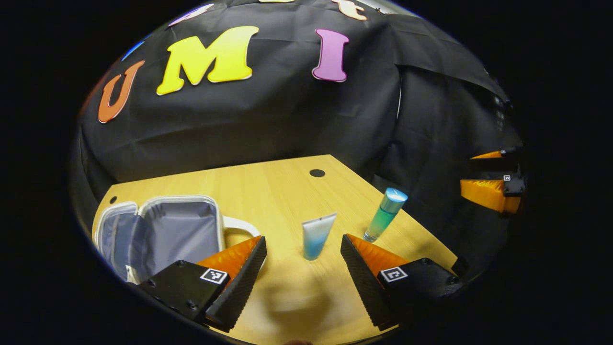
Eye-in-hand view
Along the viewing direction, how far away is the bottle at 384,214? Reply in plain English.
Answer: Maybe 210 millimetres.
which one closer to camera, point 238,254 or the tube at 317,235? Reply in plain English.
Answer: That would be point 238,254.
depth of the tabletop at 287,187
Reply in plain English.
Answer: The tabletop at 287,187 sits about 416 millimetres away.
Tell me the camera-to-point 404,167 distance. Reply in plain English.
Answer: I'd estimate 632 millimetres.
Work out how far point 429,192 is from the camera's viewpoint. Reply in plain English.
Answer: Maybe 562 millimetres.
